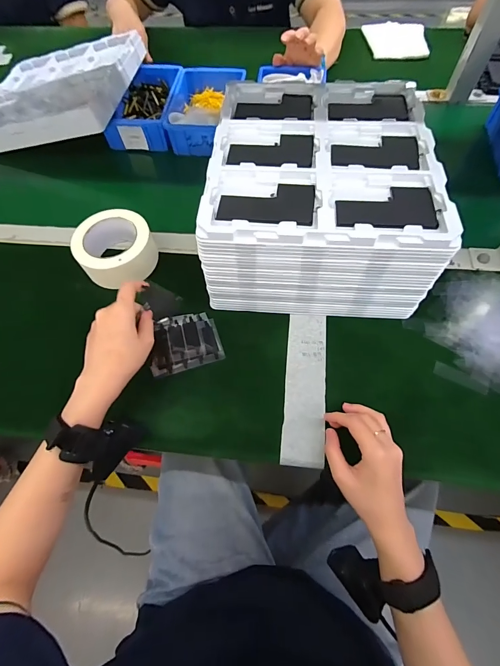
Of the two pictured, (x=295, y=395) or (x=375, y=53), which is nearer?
(x=295, y=395)

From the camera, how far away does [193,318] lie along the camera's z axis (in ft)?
1.51

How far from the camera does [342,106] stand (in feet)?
1.53

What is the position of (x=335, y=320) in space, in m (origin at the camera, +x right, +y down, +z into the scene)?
(0.118, -0.017, 0.452)

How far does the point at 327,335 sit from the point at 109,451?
0.981ft

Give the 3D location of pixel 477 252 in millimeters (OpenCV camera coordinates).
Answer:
(344, -121, 498)

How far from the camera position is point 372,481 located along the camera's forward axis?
0.32 metres

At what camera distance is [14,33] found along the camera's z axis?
0.92 meters

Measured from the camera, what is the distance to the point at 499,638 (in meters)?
0.89

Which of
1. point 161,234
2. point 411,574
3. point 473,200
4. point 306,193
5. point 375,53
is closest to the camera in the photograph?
point 411,574

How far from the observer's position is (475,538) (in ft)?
3.22

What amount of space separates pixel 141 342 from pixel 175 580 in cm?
35.4

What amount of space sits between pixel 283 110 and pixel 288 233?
24.2 centimetres

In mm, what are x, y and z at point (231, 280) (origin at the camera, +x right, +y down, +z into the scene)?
(-23, -65, 409)

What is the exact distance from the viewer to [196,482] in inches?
19.48

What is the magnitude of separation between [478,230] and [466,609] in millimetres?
1051

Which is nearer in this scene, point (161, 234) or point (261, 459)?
point (261, 459)

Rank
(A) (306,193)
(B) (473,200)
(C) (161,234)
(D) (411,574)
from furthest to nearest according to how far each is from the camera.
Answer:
(B) (473,200)
(C) (161,234)
(A) (306,193)
(D) (411,574)

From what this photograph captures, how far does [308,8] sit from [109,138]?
1.958 feet

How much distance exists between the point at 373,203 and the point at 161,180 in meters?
0.49

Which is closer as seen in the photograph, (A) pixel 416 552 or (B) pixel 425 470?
(A) pixel 416 552

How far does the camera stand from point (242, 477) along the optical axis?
1.730 feet

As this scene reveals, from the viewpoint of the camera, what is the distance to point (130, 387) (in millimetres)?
409
